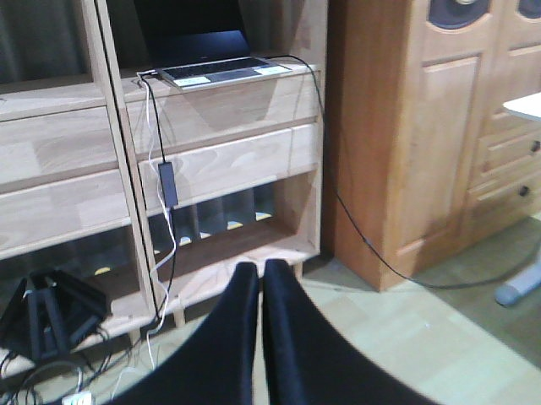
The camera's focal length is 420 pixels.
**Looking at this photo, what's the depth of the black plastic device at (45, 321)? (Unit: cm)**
111.7 cm

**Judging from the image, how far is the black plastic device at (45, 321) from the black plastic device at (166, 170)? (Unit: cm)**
52.4 cm

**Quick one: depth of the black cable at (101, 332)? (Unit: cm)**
119.4 cm

